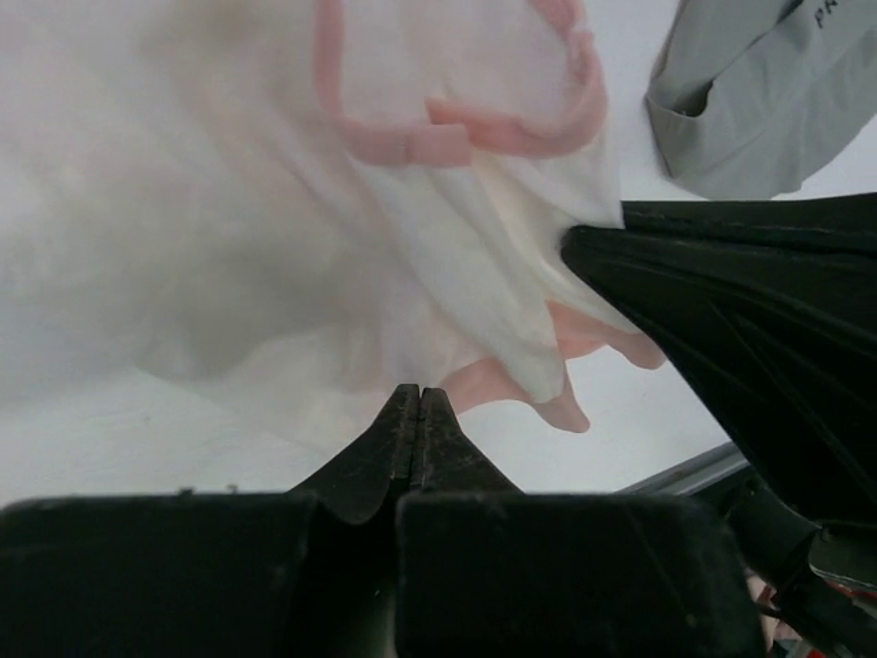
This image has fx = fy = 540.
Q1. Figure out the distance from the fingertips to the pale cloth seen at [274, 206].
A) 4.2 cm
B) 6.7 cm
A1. B

